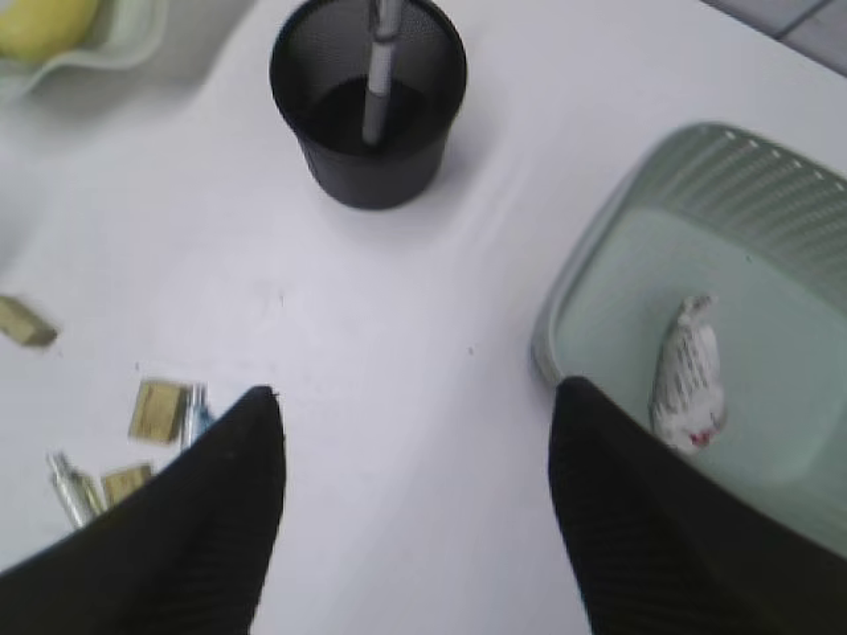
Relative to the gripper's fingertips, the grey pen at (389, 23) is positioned 0.8 cm left, 6.3 cm up and 18.5 cm forward.
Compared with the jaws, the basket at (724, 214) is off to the right.
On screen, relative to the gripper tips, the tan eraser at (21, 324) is higher.
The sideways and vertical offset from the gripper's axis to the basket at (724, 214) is 16.8 cm right and 3.4 cm down.
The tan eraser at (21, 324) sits 28.7 cm from the gripper's fingertips.
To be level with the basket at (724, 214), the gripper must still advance 23.3 cm.
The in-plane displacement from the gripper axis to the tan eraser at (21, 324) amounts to 19.5 cm left and 7.7 cm down.
